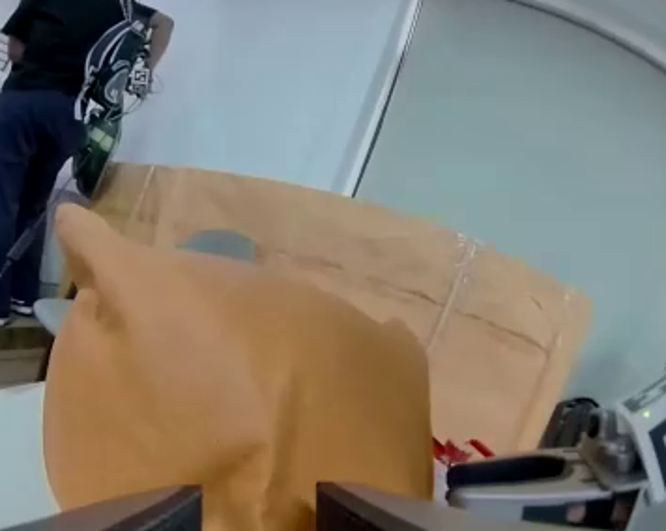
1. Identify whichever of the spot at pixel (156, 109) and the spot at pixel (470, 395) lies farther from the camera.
spot at pixel (156, 109)
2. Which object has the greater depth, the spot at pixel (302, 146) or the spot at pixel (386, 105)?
spot at pixel (386, 105)
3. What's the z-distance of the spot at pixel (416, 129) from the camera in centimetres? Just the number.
113.9
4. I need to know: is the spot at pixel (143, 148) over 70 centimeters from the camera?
Yes.
